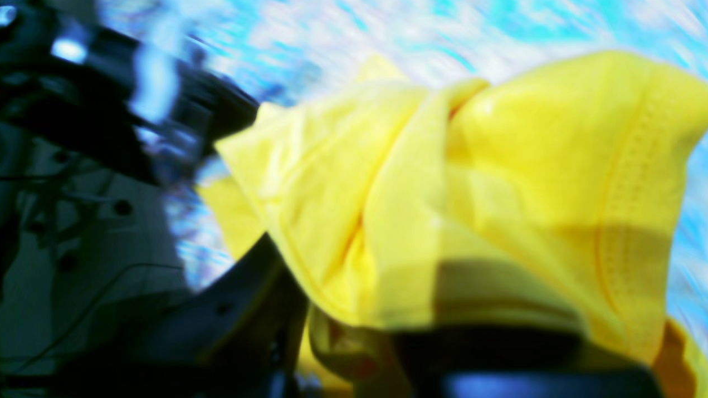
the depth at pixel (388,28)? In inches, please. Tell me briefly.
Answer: The camera's distance to pixel (388,28) comes out to 11.6 inches.
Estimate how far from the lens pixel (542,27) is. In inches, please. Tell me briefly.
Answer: Looking through the camera, pixel (542,27) is about 9.8 inches away.
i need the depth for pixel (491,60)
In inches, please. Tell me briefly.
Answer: From the lens, pixel (491,60) is about 10.1 inches away.
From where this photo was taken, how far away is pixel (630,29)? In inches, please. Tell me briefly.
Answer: The image puts pixel (630,29) at a depth of 8.9 inches.
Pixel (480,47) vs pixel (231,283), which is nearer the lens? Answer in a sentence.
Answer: In the depth comparison of pixel (480,47) and pixel (231,283), the closer one is pixel (231,283).
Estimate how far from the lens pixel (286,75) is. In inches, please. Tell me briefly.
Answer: Pixel (286,75) appears at a camera distance of 12.5 inches.
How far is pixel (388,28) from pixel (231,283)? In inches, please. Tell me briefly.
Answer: The distance separating pixel (388,28) and pixel (231,283) is roughly 11.8 inches.
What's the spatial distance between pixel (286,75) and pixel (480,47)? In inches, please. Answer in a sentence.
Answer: Measured in 3D, the distance from pixel (286,75) to pixel (480,47) is 7.4 inches.
